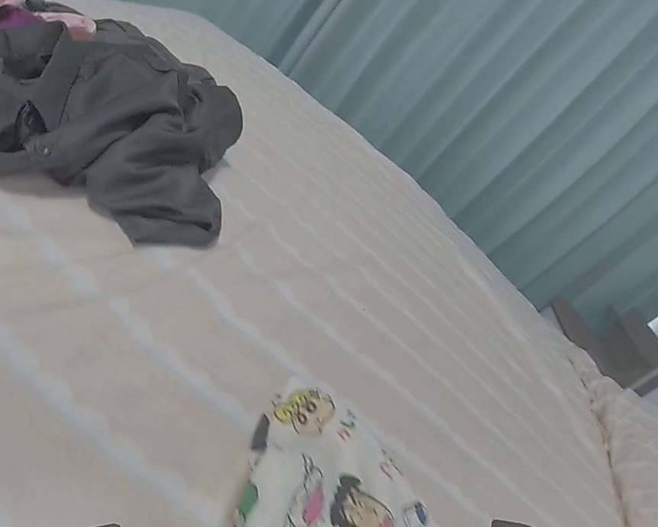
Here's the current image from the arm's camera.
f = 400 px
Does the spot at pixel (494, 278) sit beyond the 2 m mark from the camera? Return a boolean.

false

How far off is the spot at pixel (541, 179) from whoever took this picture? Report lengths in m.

1.327 m

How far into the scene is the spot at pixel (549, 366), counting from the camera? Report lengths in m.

0.840 m

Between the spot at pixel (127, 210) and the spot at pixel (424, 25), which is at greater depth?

the spot at pixel (424, 25)

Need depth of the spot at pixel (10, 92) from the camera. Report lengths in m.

0.240 m

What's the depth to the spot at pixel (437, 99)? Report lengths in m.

1.325 m

